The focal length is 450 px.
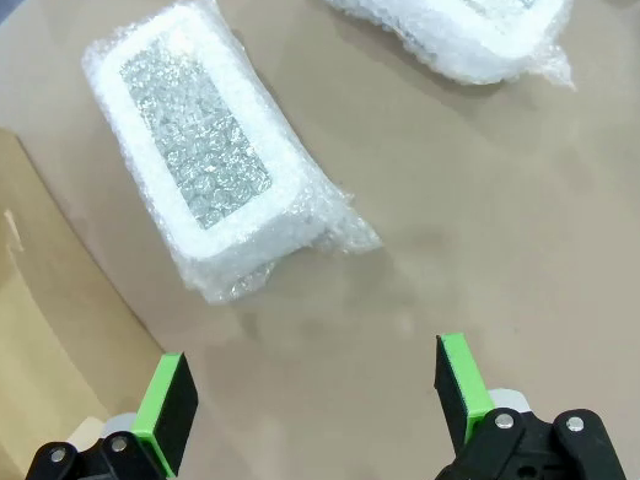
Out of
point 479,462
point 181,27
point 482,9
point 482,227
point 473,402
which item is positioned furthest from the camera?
point 482,227

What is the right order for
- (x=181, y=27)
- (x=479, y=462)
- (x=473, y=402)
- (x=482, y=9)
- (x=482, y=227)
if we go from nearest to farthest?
(x=479, y=462)
(x=473, y=402)
(x=482, y=9)
(x=181, y=27)
(x=482, y=227)

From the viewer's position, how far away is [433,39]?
0.207 meters

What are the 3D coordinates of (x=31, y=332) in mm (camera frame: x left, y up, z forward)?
(207, -68, 270)

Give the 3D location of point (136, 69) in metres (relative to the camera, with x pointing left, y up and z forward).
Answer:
(0.099, 0.092, 0.215)

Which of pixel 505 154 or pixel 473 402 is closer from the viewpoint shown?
pixel 473 402

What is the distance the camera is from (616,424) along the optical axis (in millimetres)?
220

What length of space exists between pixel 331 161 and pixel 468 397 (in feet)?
0.572

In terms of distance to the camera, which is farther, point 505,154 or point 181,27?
point 505,154

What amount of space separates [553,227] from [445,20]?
131 mm

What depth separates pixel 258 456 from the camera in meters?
0.246

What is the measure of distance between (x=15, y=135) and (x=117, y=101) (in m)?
0.146

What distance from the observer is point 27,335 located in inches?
10.64

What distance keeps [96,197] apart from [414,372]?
0.754 feet

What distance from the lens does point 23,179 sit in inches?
10.00

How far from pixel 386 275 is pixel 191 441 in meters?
0.158

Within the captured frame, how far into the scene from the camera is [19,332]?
272 millimetres

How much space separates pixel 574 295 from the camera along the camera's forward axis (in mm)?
231

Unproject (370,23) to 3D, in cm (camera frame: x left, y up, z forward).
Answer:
(-3.2, 13.6, 25.8)

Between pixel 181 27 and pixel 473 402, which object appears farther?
pixel 181 27

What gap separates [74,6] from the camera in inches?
11.46

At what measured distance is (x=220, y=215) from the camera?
0.659 feet

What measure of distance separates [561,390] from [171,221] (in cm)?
23.6
